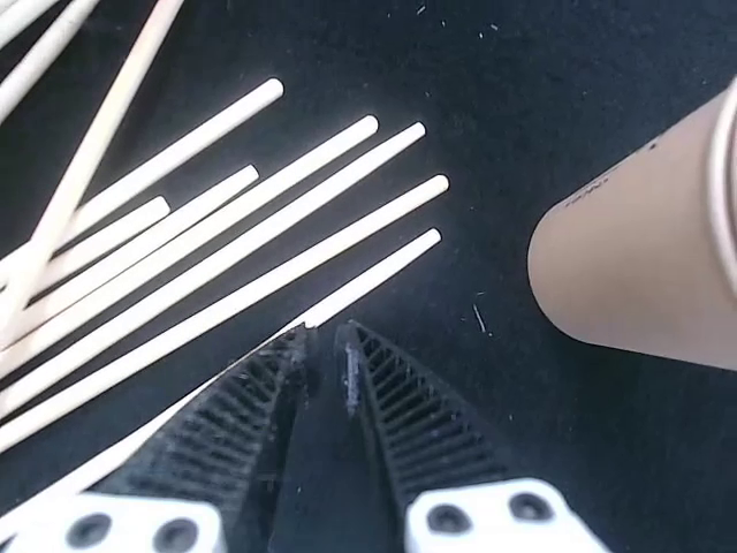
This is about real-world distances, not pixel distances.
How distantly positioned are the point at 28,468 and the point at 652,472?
187mm

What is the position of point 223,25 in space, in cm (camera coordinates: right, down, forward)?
(-4.1, -7.3, 15.8)

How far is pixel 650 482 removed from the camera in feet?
0.563

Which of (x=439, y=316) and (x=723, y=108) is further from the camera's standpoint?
(x=439, y=316)

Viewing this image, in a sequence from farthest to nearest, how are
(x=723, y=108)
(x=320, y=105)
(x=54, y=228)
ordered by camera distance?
(x=320, y=105) → (x=54, y=228) → (x=723, y=108)

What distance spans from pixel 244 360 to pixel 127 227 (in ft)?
0.197

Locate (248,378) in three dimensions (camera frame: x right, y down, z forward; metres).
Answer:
(-0.024, 0.023, 0.110)

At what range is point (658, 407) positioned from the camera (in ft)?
0.574

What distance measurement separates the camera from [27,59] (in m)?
0.145

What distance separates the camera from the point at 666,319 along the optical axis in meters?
0.110

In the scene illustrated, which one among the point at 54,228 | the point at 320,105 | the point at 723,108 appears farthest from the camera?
the point at 320,105

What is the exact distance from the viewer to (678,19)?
19.3cm

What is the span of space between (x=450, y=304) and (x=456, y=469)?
0.082 m

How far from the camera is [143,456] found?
88 mm

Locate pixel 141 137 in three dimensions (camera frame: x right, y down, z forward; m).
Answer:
(-0.063, -0.038, 0.150)

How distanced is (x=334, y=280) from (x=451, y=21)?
95 millimetres

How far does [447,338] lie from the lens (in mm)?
163

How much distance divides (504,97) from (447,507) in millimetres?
139

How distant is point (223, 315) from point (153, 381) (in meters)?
0.026

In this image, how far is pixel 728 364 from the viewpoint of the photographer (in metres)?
0.106

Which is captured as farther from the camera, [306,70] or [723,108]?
[306,70]

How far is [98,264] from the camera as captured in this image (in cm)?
14.5

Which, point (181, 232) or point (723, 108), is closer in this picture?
point (723, 108)
